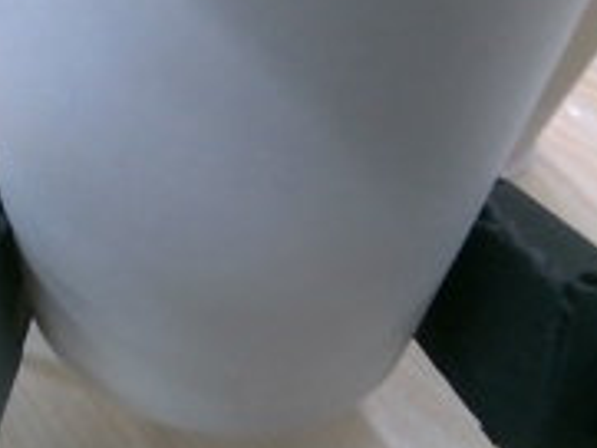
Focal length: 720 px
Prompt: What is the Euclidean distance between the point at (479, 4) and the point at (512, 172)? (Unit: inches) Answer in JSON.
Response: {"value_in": 4.9}

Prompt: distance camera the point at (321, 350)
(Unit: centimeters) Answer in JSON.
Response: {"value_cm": 7.5}

